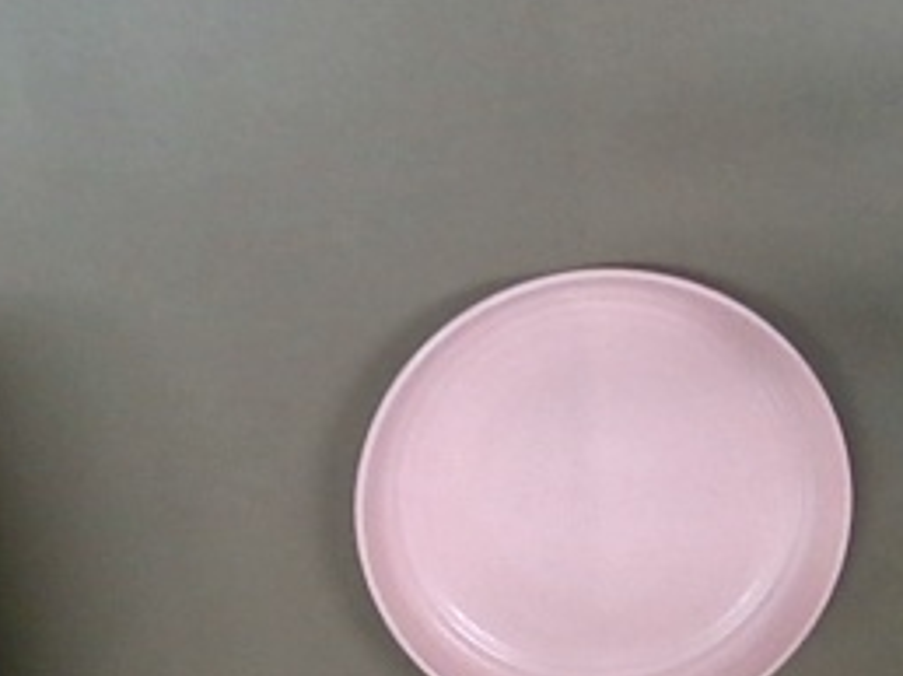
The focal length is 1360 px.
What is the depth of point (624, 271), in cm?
53.8
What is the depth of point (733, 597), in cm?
57.1
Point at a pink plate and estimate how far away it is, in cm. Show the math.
Position in the image: (607, 502)
Opposite edges: (355, 504), (852, 504)
Apparent size = 852 - 355 = 497 px
Real size: about 20.2 cm
Depth = focal length * real size / apparent size = 1360 * 20.2 / 497 = 55.3 cm
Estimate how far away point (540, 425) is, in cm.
55.6
